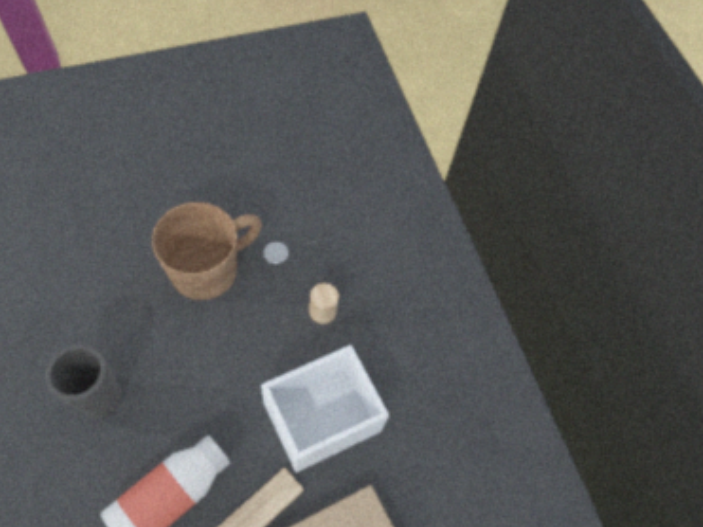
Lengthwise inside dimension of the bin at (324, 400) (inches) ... 3.0
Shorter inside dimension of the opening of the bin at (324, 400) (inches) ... 2.4
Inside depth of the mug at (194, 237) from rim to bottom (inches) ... 2.2
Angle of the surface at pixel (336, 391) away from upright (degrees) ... 90
